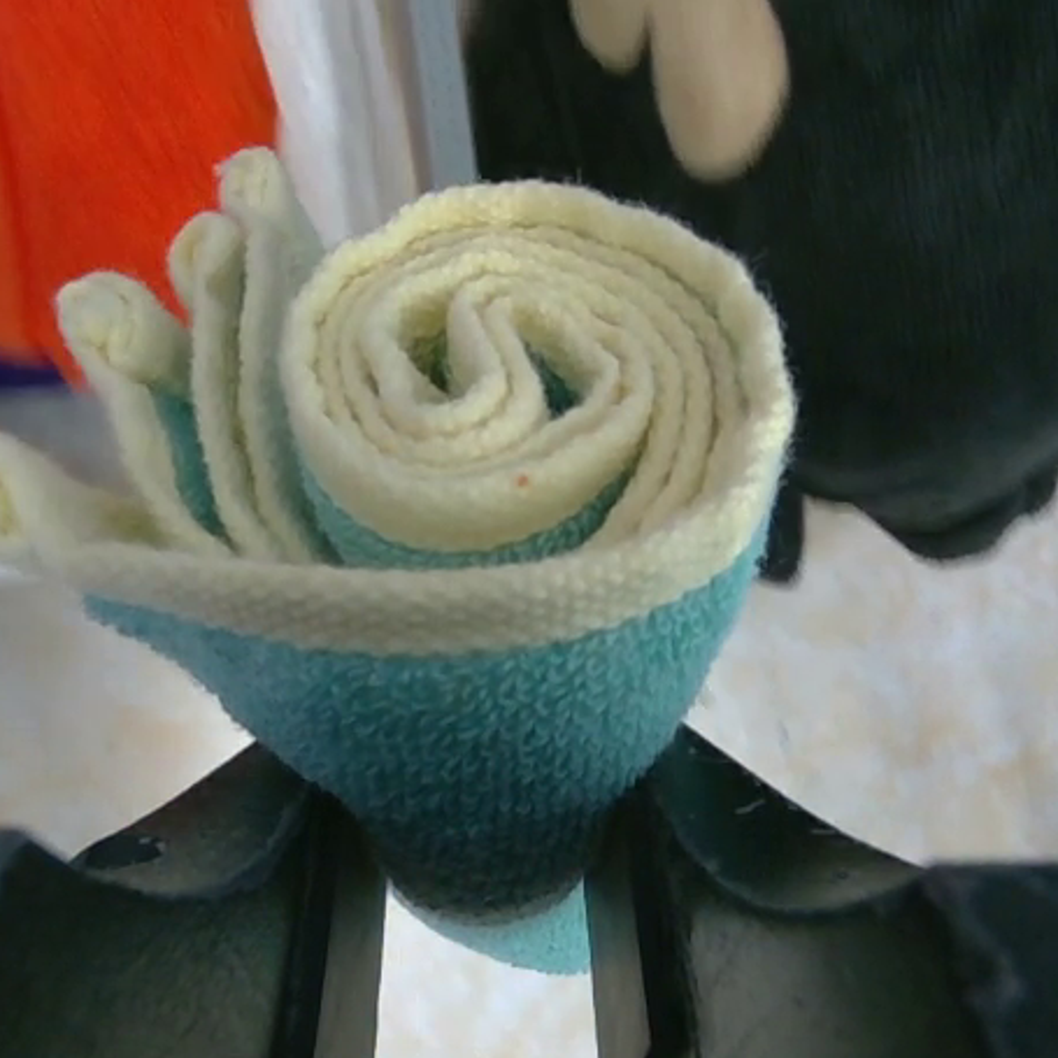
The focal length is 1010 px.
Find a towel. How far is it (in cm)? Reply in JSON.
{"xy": [454, 426], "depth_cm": 7.9}
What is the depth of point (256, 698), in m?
0.079
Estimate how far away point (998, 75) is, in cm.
20.4
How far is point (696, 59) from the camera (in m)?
0.238
